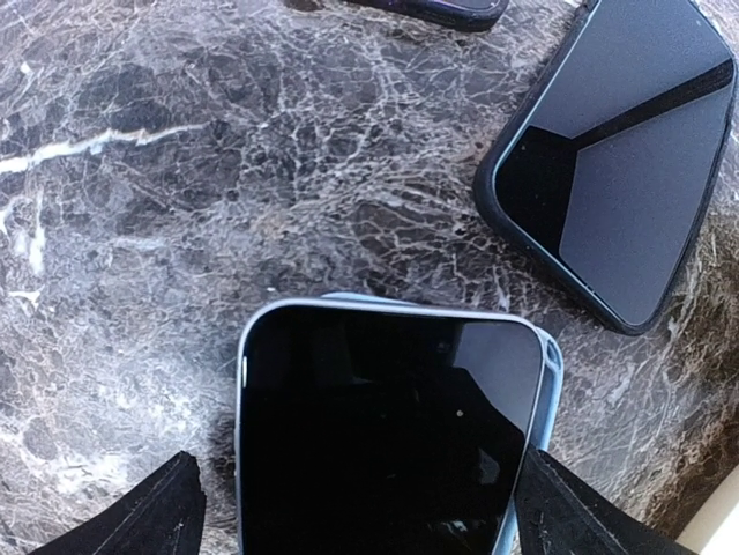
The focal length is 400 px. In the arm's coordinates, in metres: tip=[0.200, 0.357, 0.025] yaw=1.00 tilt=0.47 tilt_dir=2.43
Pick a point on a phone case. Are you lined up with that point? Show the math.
Phone case: pixel (497, 219)
Going straight down, the gripper lands at: (360, 479)
Gap right in the picture ≈ 0.036 m
Gap up in the picture ≈ 0.067 m
Picture right, in the arm's axes = (cos(yaw), sin(yaw)) = (cos(1.00), sin(1.00)) = (0.540, 0.841)
Picture up, in the arm's axes = (-sin(yaw), cos(yaw)) = (-0.841, 0.540)
Move = gap right × picture right + gap up × picture up = 0.036 × (0.540, 0.841) + 0.067 × (-0.841, 0.540) = (-0.037, 0.066) m
Goal = tip + move = (0.200, 0.357) + (-0.037, 0.066) = (0.163, 0.423) m
Length of the move = √((-0.037)² + 0.066²) = 0.076 m
Lined up (within 0.02 m)? 0.076 ≥ 0.02, so no
